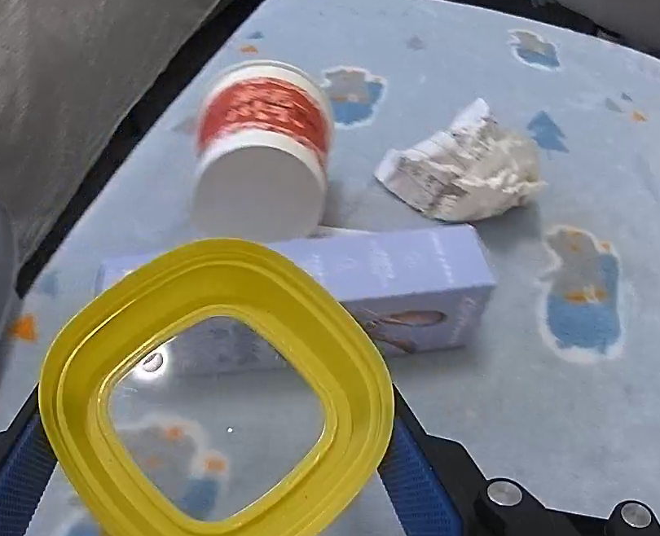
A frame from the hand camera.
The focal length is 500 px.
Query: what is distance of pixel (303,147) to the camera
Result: Around 19.3 centimeters.
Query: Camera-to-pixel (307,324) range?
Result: Around 12.3 centimeters.
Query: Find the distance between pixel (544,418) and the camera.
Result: Around 19.3 centimeters.
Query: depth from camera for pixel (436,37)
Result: Around 42.2 centimeters.
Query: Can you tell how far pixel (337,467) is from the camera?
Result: Around 10.6 centimeters.
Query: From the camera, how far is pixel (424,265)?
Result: Around 18.5 centimeters.
